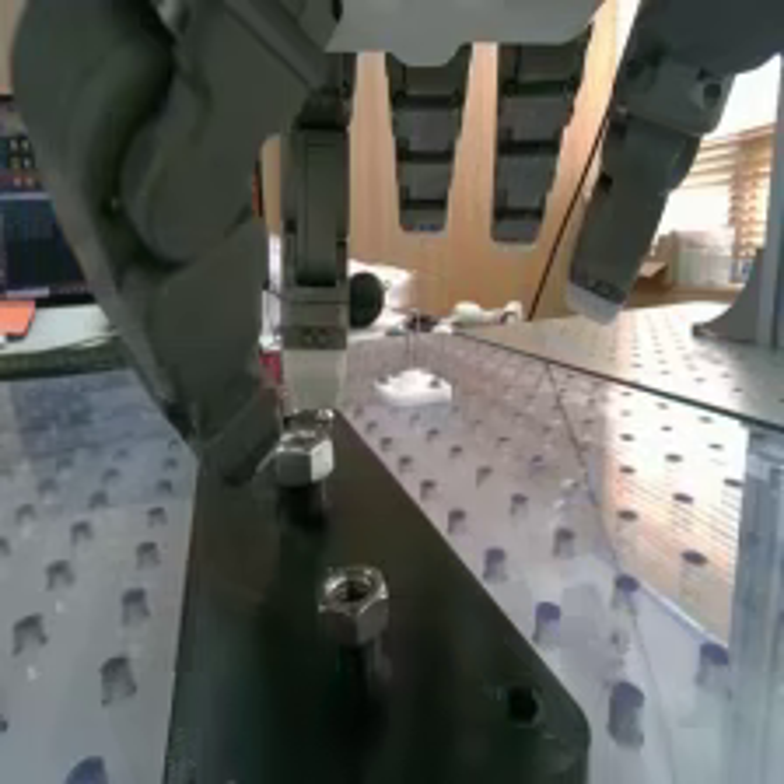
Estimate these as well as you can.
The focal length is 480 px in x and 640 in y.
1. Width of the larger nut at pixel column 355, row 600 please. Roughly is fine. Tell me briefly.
About 12 millimetres across.
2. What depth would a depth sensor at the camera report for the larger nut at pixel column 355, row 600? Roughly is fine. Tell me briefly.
Approximately 93 millimetres.
